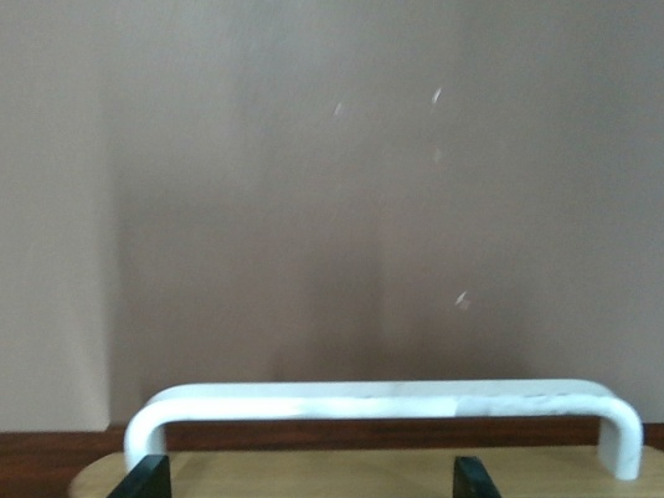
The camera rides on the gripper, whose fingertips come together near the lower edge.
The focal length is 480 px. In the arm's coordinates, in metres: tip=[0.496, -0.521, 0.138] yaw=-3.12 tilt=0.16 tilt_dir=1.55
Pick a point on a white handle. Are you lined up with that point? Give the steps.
White handle: at (375, 398)
Going straight down, the gripper lands at: (312, 476)
Error right in the picture ~ 0.023 m
Error up in the picture ~ 0.032 m
Picture right, in the arm's axes = (cos(yaw), sin(yaw)) = (cos(-3.12), sin(-3.12)) = (-1.000, -0.022)
Picture up, in the arm's axes = (-sin(yaw), cos(yaw)) = (0.022, -1.000)
Move = error right * picture right + error up * picture up = 0.023 * (-1.000, -0.022) + 0.032 * (0.022, -1.000) = (-0.022, -0.033) m
Target = tip + move = (0.496, -0.521) + (-0.022, -0.033) = (0.474, -0.554) m
Length of the move = sqrt((-0.022)**2 + (-0.033)**2) = 0.040 m
Lined up (within 0.02 m)? 0.040 >= 0.02, so no
